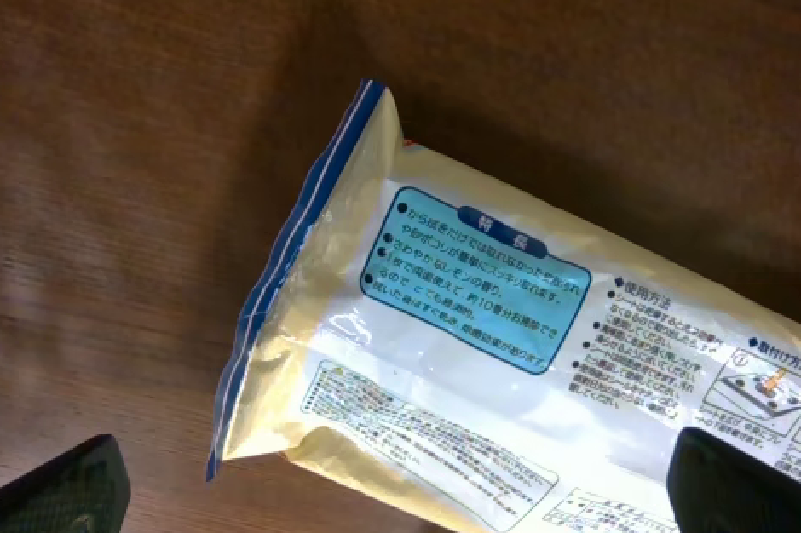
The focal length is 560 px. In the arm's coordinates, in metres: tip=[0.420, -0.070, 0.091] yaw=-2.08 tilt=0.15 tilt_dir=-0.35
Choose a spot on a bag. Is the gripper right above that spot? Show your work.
Bag: pixel (481, 358)
Going straight down, the gripper lands at: (404, 314)
Gap right in the image ≈ 0.022 m
Gap up in the image ≈ -0.013 m
Image right, in the arm's axes = (cos(yaw), sin(yaw)) = (cos(-2.08), sin(-2.08)) = (-0.487, -0.873)
Image up, in the arm's axes = (-sin(yaw), cos(yaw)) = (0.873, -0.487)
Move = gap right · image right + gap up · image up = 0.022 · (-0.487, -0.873) + (-0.013) · (0.873, -0.487) = (-0.022, -0.013) m
New position = tip + move = (0.420, -0.070) + (-0.022, -0.013) = (0.398, -0.083) m
Length of the move = √((-0.022)² + (-0.013)²) = 0.026 m
Lined up (within 0.02 m)? 0.026 ≥ 0.02, so no
